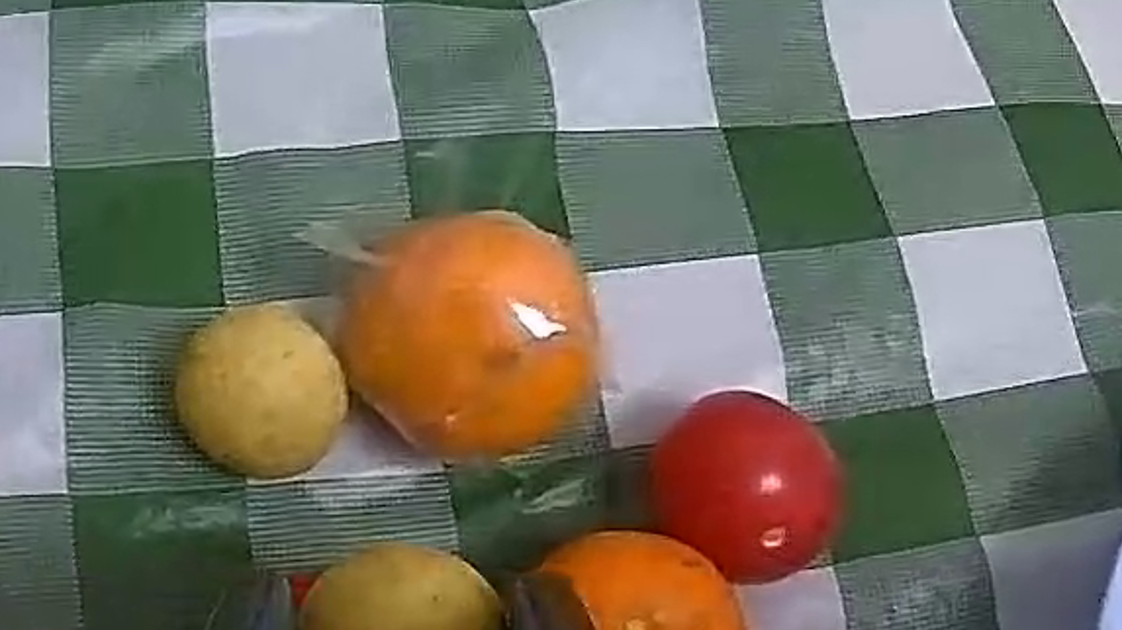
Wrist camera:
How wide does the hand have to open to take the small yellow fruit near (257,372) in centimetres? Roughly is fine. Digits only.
3
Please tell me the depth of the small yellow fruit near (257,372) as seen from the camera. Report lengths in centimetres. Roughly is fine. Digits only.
22
